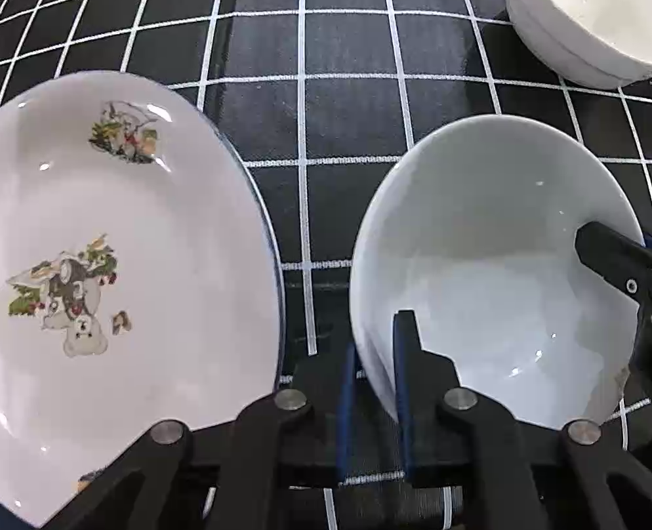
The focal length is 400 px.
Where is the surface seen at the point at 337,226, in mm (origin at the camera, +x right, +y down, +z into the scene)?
(5, -16, 171)

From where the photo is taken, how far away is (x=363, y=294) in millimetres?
106

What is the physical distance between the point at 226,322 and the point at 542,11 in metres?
0.191

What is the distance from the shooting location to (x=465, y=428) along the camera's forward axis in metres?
0.071

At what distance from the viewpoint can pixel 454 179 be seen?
125 mm

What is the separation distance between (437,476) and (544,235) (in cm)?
10.9

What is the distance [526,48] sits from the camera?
0.190 m

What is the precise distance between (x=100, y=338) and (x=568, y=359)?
0.580 ft

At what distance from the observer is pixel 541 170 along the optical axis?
0.126m

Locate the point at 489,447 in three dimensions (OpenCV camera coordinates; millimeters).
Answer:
(28, 34, 64)

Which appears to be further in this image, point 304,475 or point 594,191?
point 594,191

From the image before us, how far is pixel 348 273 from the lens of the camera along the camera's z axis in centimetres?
16.8

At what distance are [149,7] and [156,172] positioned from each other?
131mm

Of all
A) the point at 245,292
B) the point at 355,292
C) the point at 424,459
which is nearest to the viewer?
the point at 424,459

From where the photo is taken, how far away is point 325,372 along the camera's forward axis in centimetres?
9.3

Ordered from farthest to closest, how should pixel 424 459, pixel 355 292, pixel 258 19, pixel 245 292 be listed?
pixel 258 19 > pixel 245 292 > pixel 355 292 > pixel 424 459

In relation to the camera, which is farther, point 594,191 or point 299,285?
point 299,285

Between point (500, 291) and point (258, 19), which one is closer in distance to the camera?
point (500, 291)

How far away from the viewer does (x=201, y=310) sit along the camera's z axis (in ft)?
0.464

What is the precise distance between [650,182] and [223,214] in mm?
234

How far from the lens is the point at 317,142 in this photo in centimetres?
17.6

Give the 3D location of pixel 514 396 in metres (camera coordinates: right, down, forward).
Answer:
(0.066, 0.050, 0.129)

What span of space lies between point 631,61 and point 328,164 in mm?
156
